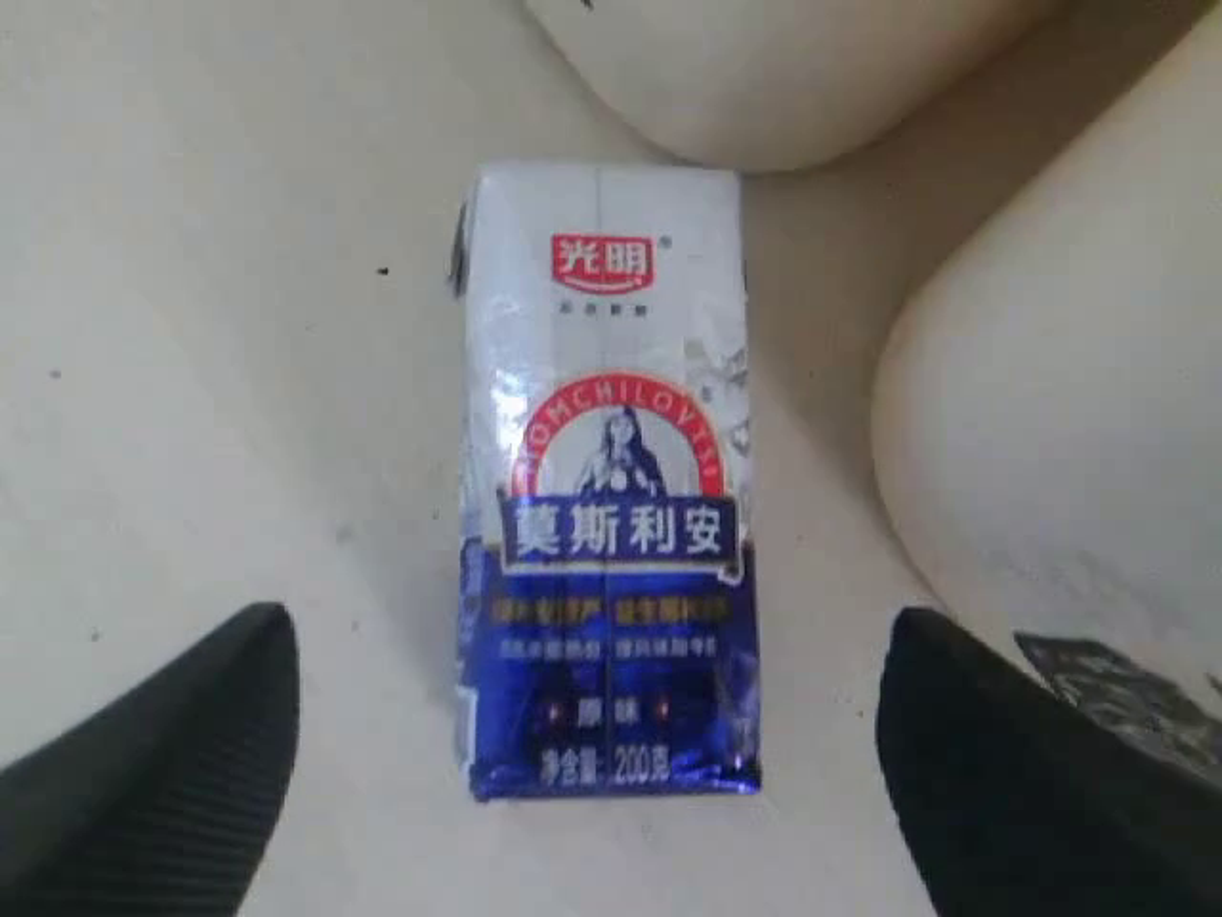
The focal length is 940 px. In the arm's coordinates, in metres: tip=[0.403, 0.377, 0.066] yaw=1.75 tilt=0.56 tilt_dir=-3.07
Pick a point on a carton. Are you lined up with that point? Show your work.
Carton: at (608, 497)
Going straight down, the gripper lands at: (591, 659)
Error right in the picture ≈ 0.002 m
Error up in the picture ≈ 0.025 m
Picture right, in the arm's axes = (cos(yaw), sin(yaw)) = (cos(1.75), sin(1.75)) = (-0.178, 0.984)
Picture up, in the arm's axes = (-sin(yaw), cos(yaw)) = (-0.984, -0.178)
Move = error right * picture right + error up * picture up = 0.002 * (-0.178, 0.984) + 0.025 * (-0.984, -0.178) = (-0.025, -0.002) m
New position = tip + move = (0.403, 0.377) + (-0.025, -0.002) = (0.378, 0.375) m
Length of the move = sqrt((-0.025)^2 + (-0.002)^2) = 0.025 m
Lined up (within 0.02 m)? 0.025 >= 0.02, so no
